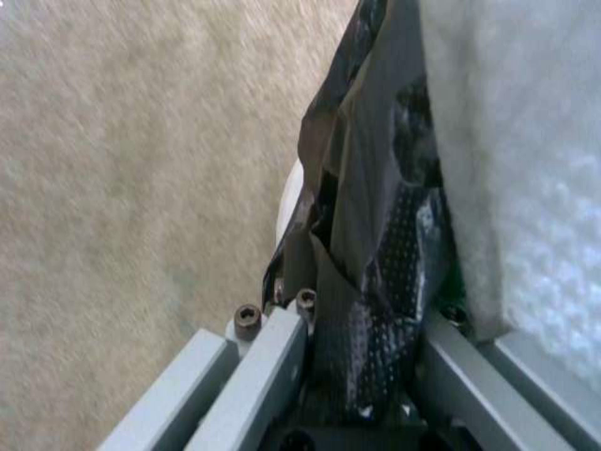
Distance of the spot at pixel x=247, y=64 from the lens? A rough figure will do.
roughly 0.40 metres
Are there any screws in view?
Yes, there are screws on the gripper.
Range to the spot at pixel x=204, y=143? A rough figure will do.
roughly 0.37 metres
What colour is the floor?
Beige
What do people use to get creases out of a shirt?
An iron or a steamer
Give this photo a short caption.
Gripper holding crinkled black plastic
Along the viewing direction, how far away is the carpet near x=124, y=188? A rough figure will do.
roughly 0.33 metres
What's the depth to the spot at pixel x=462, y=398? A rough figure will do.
roughly 0.07 metres
